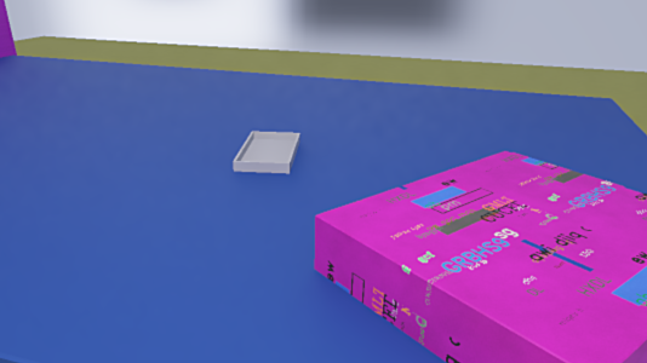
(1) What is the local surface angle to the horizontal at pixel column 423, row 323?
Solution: ~90 deg
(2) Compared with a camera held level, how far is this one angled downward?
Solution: ~23 deg
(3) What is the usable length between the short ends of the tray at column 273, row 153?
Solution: ~10.3 centimeters
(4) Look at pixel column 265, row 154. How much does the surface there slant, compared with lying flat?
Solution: ~0 deg
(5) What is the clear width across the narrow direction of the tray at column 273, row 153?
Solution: ~5.6 centimeters
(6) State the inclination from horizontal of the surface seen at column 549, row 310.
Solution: ~0 deg
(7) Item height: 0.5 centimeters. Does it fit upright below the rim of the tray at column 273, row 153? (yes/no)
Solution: Yes
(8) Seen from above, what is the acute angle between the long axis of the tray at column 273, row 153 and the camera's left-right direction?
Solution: ~86 deg
